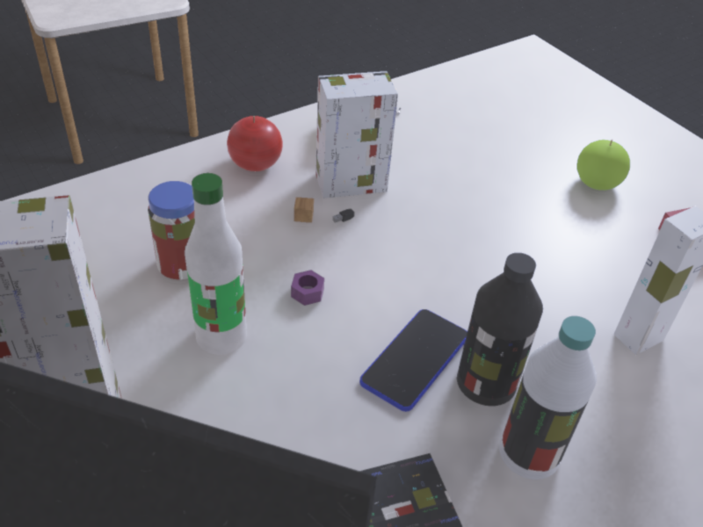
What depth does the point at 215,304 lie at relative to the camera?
0.84 m

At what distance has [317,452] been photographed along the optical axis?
81.2cm

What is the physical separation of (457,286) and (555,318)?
5.08 inches

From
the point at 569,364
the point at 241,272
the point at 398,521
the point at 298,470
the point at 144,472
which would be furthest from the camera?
the point at 241,272

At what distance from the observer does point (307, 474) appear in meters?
0.25

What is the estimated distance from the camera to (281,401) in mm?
856

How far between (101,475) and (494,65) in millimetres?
1254

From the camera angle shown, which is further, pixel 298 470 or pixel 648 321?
pixel 648 321

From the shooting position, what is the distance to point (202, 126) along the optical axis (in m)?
2.62

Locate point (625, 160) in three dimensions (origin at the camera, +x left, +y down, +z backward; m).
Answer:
(-0.397, -0.150, -1.119)

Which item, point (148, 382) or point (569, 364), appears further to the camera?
point (148, 382)

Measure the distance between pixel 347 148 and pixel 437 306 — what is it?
0.26 metres

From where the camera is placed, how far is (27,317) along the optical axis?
0.61 m

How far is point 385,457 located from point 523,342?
0.19 metres

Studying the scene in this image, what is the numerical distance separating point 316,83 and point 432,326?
206.6cm

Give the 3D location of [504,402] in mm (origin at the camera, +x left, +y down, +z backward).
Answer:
(-173, 157, -869)

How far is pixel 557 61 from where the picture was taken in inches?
56.54

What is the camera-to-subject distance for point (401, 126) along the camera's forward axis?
1.25 m

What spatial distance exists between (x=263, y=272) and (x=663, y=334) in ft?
1.64

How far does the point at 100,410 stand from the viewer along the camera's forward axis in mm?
265

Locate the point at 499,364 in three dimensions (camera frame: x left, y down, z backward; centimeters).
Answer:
(-15.6, 10.6, -81.5)

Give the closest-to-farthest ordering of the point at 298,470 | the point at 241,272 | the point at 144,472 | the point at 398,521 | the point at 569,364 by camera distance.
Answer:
the point at 298,470 < the point at 144,472 < the point at 569,364 < the point at 398,521 < the point at 241,272

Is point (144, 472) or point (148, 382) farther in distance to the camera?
point (148, 382)
